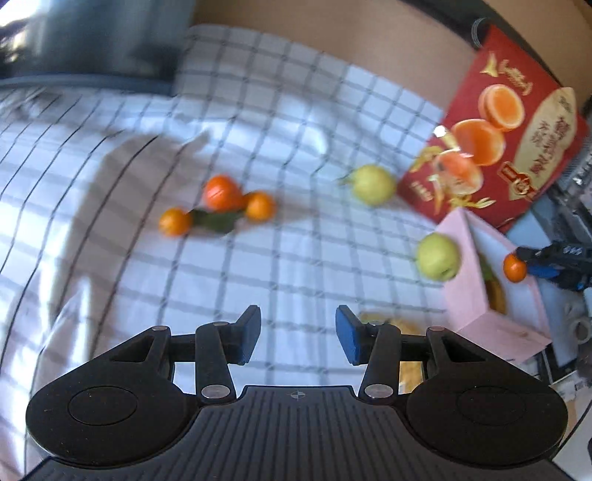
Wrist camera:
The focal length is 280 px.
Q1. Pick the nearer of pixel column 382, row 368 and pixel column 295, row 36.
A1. pixel column 382, row 368

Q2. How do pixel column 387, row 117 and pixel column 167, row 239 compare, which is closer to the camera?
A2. pixel column 167, row 239

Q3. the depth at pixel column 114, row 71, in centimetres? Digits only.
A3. 22.0

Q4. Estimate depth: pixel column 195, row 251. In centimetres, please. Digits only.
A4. 25.3

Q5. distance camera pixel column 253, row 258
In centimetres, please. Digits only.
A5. 27.2

